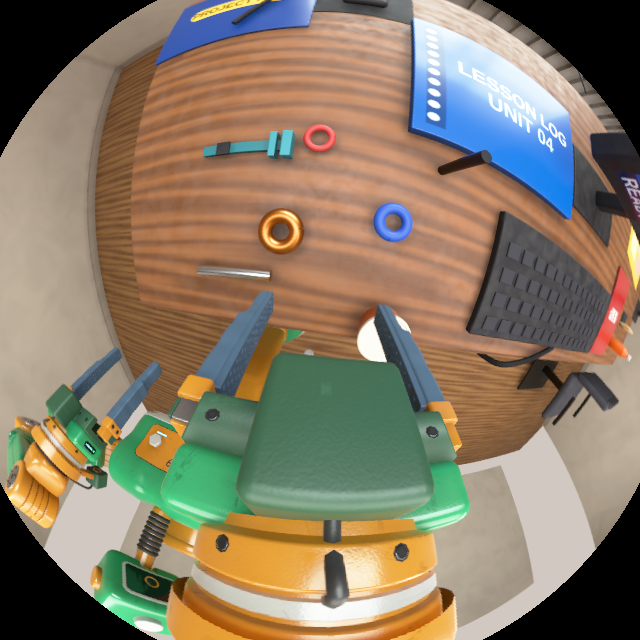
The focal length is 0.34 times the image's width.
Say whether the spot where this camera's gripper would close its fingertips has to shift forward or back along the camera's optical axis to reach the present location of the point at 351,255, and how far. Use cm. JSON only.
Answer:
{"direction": "forward", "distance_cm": 23.2}

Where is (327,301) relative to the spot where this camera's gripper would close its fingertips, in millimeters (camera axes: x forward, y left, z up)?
(280, -12, 29)

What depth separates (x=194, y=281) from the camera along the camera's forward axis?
44.7 centimetres

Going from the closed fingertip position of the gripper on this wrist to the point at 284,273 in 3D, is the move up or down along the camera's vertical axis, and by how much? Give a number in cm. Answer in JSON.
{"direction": "up", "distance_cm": 8.4}

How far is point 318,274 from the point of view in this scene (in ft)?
1.389

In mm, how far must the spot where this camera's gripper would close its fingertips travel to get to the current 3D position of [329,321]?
302

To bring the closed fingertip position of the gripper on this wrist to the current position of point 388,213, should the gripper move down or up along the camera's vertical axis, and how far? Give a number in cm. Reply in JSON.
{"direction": "up", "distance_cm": 18.0}

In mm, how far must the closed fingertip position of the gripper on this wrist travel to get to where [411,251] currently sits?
306

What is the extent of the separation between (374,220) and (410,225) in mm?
67

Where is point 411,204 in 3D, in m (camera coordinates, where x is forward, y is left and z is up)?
(0.343, -0.173, 0.218)

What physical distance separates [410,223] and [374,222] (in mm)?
67

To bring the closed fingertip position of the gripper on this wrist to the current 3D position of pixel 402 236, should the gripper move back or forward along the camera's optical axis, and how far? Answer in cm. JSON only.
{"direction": "forward", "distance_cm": 18.6}

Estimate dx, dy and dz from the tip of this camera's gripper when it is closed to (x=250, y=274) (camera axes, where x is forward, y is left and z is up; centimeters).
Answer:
(23.9, 14.2, 8.0)

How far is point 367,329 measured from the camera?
1.314 feet

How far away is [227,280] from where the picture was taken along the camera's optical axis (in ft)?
1.448

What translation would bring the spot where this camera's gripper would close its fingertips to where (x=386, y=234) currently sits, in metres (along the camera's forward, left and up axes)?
(0.188, -0.116, 0.144)

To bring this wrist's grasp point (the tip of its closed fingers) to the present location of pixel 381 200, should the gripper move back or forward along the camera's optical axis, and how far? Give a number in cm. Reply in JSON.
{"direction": "forward", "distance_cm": 17.9}

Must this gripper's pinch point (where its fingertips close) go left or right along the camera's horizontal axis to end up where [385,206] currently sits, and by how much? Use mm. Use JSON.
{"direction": "right", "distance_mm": 112}

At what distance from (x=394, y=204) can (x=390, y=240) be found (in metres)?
0.068

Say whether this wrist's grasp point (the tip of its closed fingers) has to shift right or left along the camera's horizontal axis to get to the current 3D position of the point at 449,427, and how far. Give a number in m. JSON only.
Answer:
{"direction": "right", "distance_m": 0.048}
